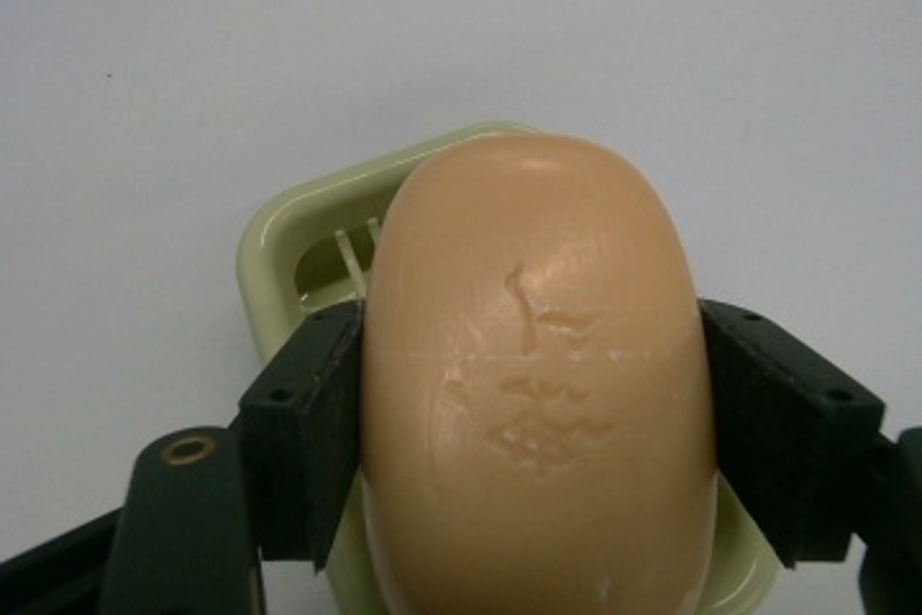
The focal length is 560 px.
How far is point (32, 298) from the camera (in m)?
0.15
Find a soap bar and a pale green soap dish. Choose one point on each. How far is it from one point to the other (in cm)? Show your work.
Soap bar: pixel (541, 457), depth ≈ 7.1 cm
Pale green soap dish: pixel (313, 229), depth ≈ 13.5 cm
Gap across the image ≈ 6.1 cm
Depth gap = 13.5 - 7.1 = 6.4 cm
Distance = √(gap across the image² + depth gap²) = √(6.1² + 6.4²) = 8.8 cm
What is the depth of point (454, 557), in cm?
7.0
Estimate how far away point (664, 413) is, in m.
0.07
